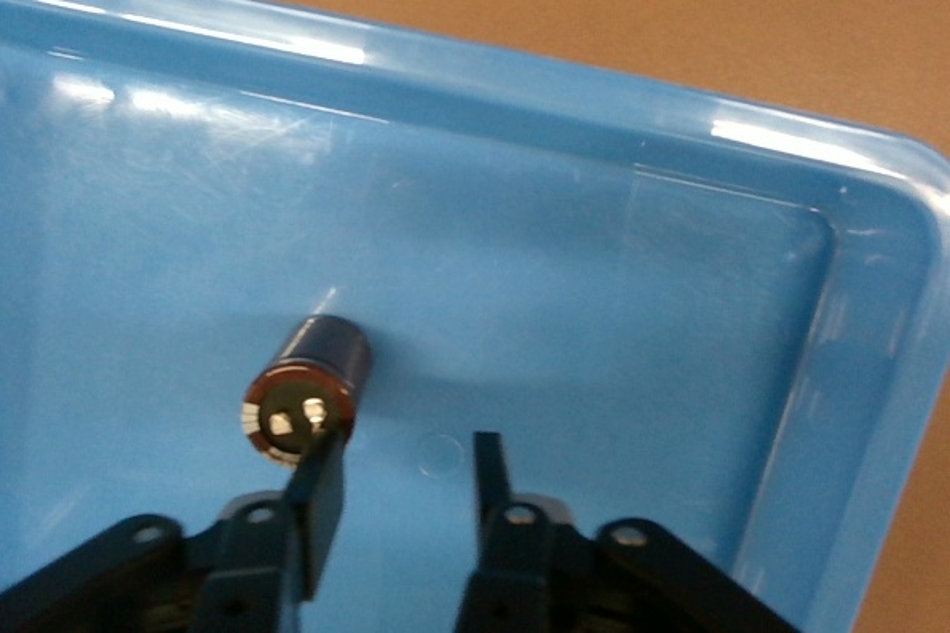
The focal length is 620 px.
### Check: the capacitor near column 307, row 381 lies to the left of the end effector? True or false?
true

